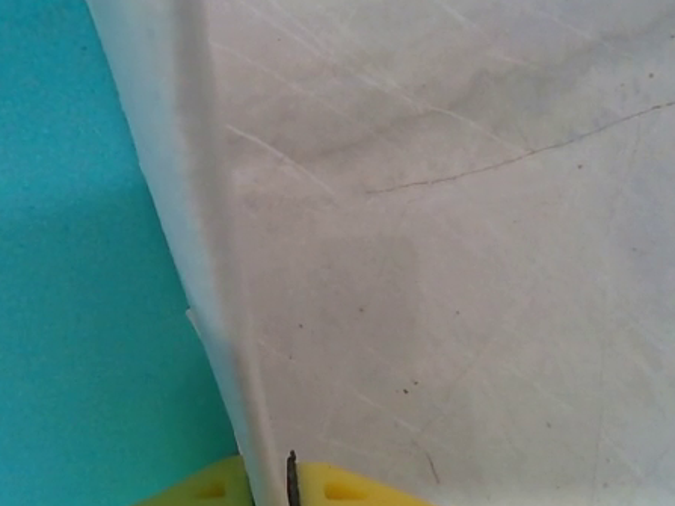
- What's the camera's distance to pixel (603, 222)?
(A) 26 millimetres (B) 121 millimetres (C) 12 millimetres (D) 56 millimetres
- B
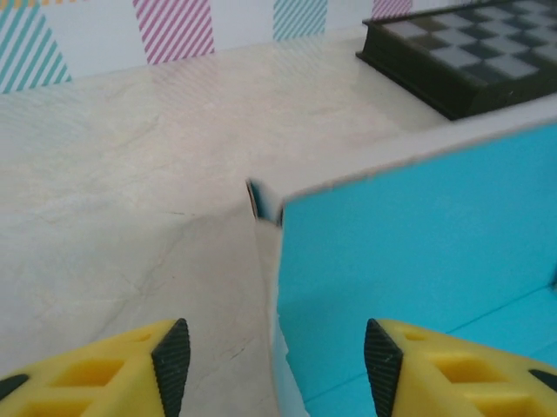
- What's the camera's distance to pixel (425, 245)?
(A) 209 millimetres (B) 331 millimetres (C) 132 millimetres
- C
